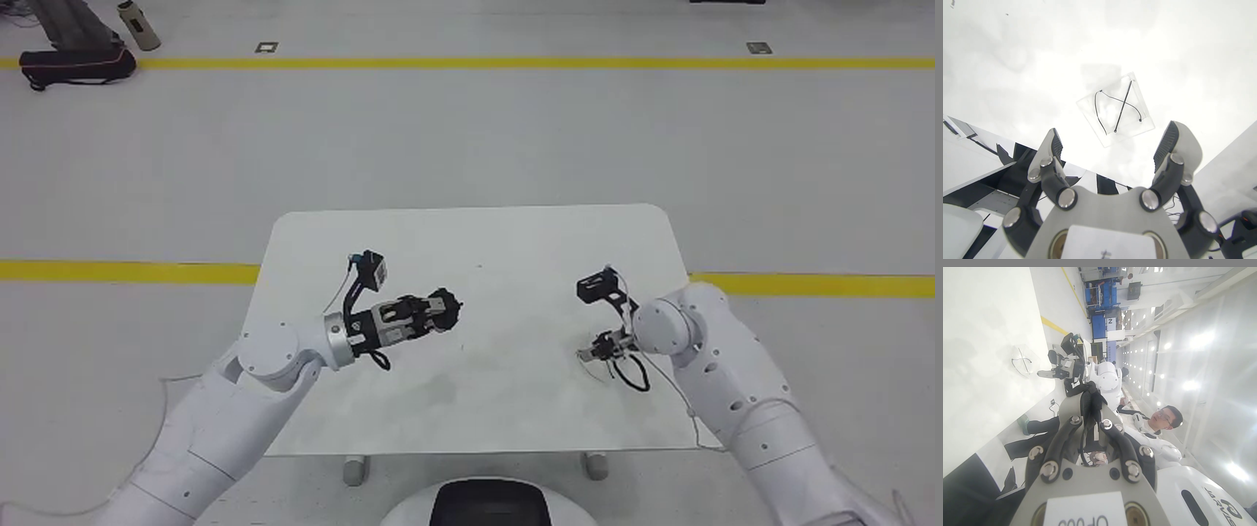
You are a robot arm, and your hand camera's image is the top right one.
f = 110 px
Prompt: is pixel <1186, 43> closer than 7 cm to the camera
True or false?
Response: false

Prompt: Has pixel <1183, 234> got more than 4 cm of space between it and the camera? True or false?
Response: true

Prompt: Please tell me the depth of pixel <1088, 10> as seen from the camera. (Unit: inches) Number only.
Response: 6.1

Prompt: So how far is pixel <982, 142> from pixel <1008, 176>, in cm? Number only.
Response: 98.5

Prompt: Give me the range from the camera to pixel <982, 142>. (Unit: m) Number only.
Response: 1.124

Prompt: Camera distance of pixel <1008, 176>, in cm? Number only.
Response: 55.0

